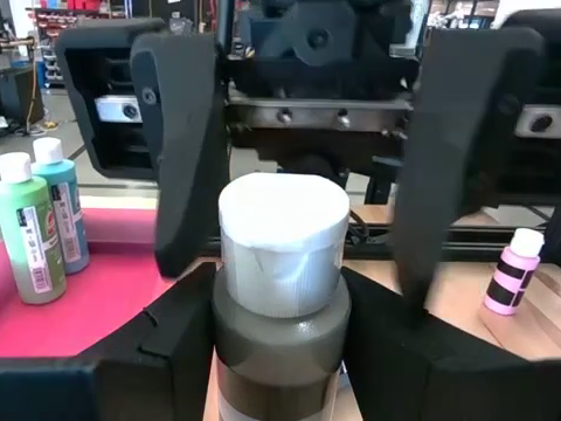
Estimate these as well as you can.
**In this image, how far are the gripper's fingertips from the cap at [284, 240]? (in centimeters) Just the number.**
4.5

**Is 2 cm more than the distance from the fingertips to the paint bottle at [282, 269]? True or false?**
False.

